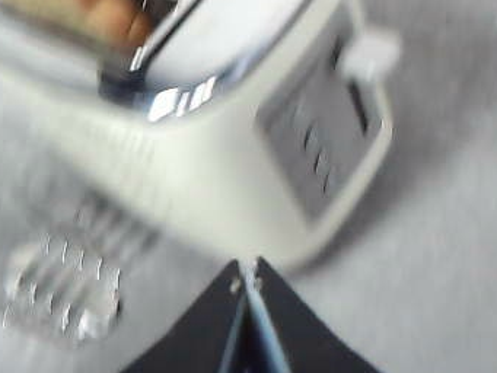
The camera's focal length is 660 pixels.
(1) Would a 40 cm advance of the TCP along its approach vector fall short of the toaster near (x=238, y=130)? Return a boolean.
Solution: False
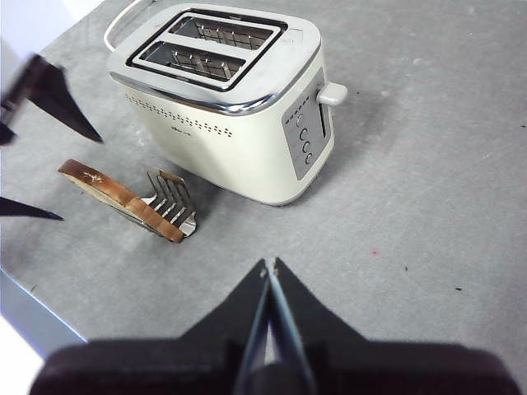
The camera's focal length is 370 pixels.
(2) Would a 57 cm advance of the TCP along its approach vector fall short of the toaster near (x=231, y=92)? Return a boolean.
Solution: False
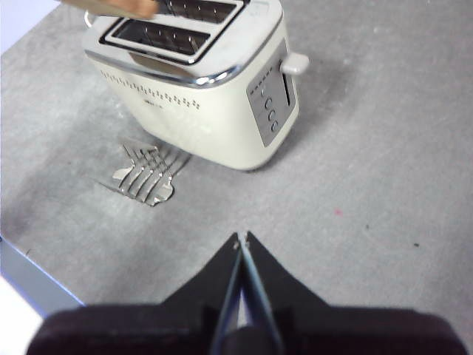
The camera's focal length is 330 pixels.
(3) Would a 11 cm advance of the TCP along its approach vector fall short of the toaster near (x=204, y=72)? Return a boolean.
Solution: True
